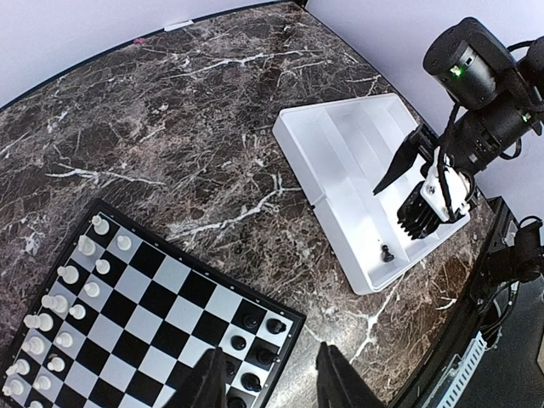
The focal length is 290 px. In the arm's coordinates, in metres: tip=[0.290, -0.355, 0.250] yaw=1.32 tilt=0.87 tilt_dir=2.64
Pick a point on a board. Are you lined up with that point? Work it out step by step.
Board: at (163, 308)
Where the gripper would land if lowered straight down: (212, 337)
Error right in the picture ≈ -0.054 m
Error up in the picture ≈ 0.029 m
Picture right, in the arm's axes = (cos(yaw), sin(yaw)) = (cos(1.32), sin(1.32)) = (0.248, 0.969)
Picture up, in the arm's axes = (-sin(yaw), cos(yaw)) = (-0.969, 0.248)
Move = error right * picture right + error up * picture up = -0.054 * (0.248, 0.969) + 0.029 * (-0.969, 0.248) = (-0.041, -0.045) m
Target = tip + move = (0.290, -0.355) + (-0.041, -0.045) = (0.249, -0.400) m
Distance to move = sqrt((-0.041)^2 + (-0.045)^2) = 0.061 m
Lined up (within 0.02 m)? 0.061 >= 0.02, so no
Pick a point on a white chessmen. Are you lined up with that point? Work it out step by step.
White chessmen: at (100, 225)
Where the gripper would land if lowered straight down: (212, 337)
Error right in the picture ≈ -0.132 m
Error up in the picture ≈ 0.110 m
Picture right, in the arm's axes = (cos(yaw), sin(yaw)) = (cos(1.32), sin(1.32)) = (0.248, 0.969)
Picture up, in the arm's axes = (-sin(yaw), cos(yaw)) = (-0.969, 0.248)
Move = error right * picture right + error up * picture up = -0.132 * (0.248, 0.969) + 0.110 * (-0.969, 0.248) = (-0.139, -0.101) m
Target = tip + move = (0.290, -0.355) + (-0.139, -0.101) = (0.151, -0.456) m
Distance to move = sqrt((-0.139)^2 + (-0.101)^2) = 0.172 m
Lined up (within 0.02 m)? 0.172 >= 0.02, so no
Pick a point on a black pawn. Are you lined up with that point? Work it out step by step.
Black pawn: at (250, 380)
Where the gripper would land if lowered straight down: (212, 337)
Error right in the picture ≈ 0.040 m
Error up in the picture ≈ -0.048 m
Picture right, in the arm's axes = (cos(yaw), sin(yaw)) = (cos(1.32), sin(1.32)) = (0.248, 0.969)
Picture up, in the arm's axes = (-sin(yaw), cos(yaw)) = (-0.969, 0.248)
Move = error right * picture right + error up * picture up = 0.040 * (0.248, 0.969) + (-0.048) * (-0.969, 0.248) = (0.056, 0.027) m
Target = tip + move = (0.290, -0.355) + (0.056, 0.027) = (0.346, -0.328) m
Distance to move = sqrt(0.056^2 + 0.027^2) = 0.062 m
Lined up (within 0.02 m)? 0.062 >= 0.02, so no
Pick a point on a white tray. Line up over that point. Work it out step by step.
White tray: at (338, 144)
Where the gripper would land if lowered straight down: (212, 337)
Error right in the picture ≈ 0.171 m
Error up in the picture ≈ 0.267 m
Picture right, in the arm's axes = (cos(yaw), sin(yaw)) = (cos(1.32), sin(1.32)) = (0.248, 0.969)
Picture up, in the arm's axes = (-sin(yaw), cos(yaw)) = (-0.969, 0.248)
Move = error right * picture right + error up * picture up = 0.171 * (0.248, 0.969) + 0.267 * (-0.969, 0.248) = (-0.216, 0.232) m
Target = tip + move = (0.290, -0.355) + (-0.216, 0.232) = (0.074, -0.123) m
Distance to move = sqrt((-0.216)^2 + 0.232^2) = 0.317 m
Lined up before moving (within 0.02 m)? 0.317 >= 0.02, so no
